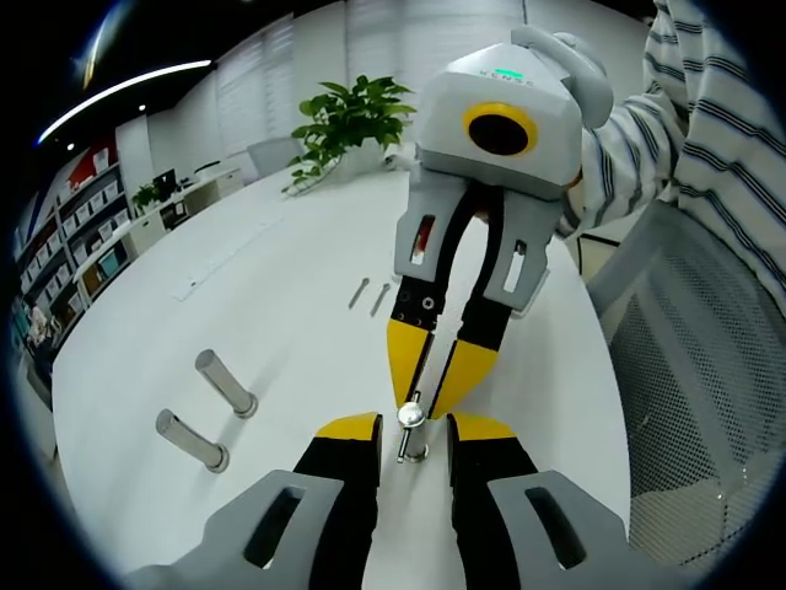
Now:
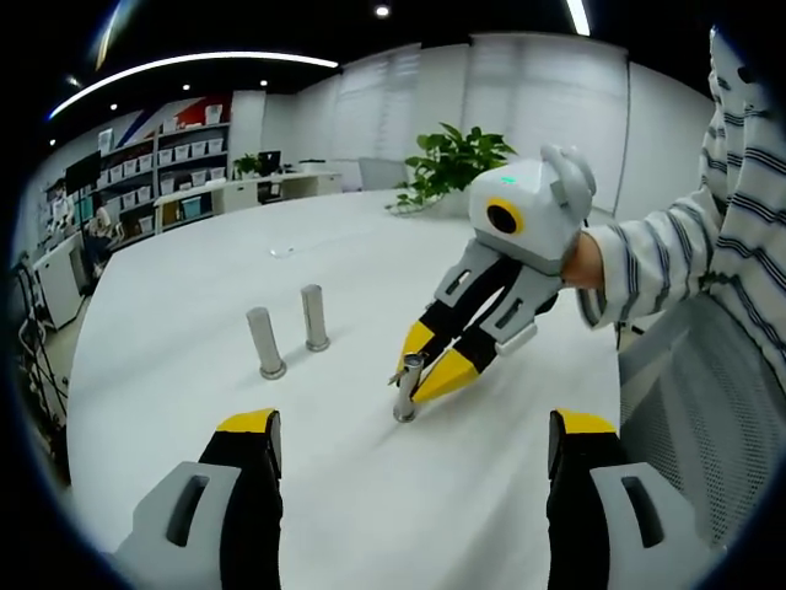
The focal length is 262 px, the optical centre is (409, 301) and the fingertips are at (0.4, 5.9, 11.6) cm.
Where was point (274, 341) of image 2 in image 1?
[196, 434]
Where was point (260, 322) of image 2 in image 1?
[170, 425]
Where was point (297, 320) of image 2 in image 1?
[209, 395]
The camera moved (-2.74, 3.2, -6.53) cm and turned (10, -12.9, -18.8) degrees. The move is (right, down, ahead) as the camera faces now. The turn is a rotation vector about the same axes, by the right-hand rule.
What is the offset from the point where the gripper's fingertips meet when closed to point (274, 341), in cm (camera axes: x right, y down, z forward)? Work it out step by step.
Same point in image 1: (196, 434)
Lens distortion: too large to triangulate
Depth by eye: about 20.2 cm
Right of the camera: about -11.7 cm
Down from the camera: about 3.5 cm
Offset = (right, down, depth) - fingertips = (-11.7, 3.5, 20.2) - (0.4, 5.9, 11.6) = (-12.1, -2.4, 8.6) cm
Between the fingers? no
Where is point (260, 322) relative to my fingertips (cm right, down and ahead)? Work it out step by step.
Same point in image 1: (170, 425)
Lens distortion: too large to triangulate
Depth by eye: about 18.3 cm
Right of the camera: about -11.8 cm
Down from the camera: about 1.7 cm
Offset = (right, down, depth) - fingertips = (-11.8, 1.7, 18.3) - (0.4, 5.9, 11.6) = (-12.2, -4.2, 6.7) cm
Between the fingers? no
